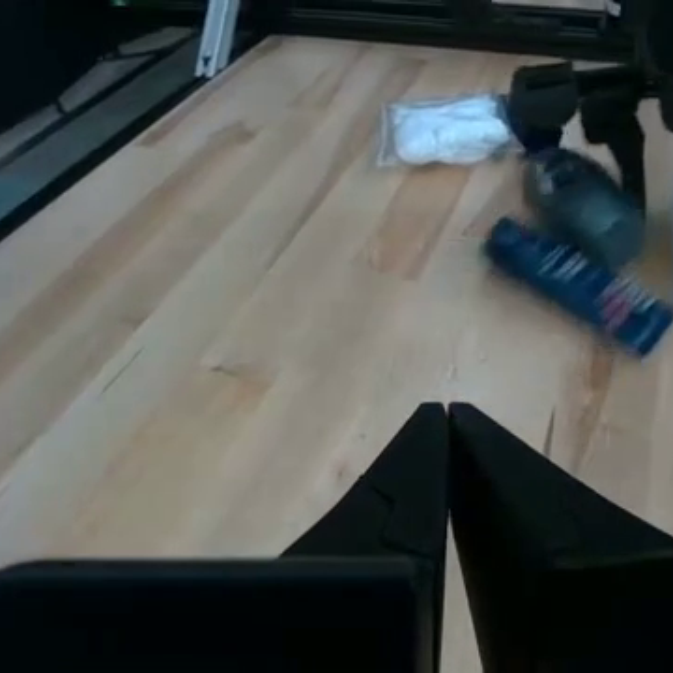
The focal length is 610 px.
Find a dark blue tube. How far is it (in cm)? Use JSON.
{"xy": [599, 296], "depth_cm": 30.9}
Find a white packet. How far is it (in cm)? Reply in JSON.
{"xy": [442, 129], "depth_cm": 42.2}
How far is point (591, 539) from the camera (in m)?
0.062
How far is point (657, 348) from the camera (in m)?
0.300
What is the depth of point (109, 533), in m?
0.247
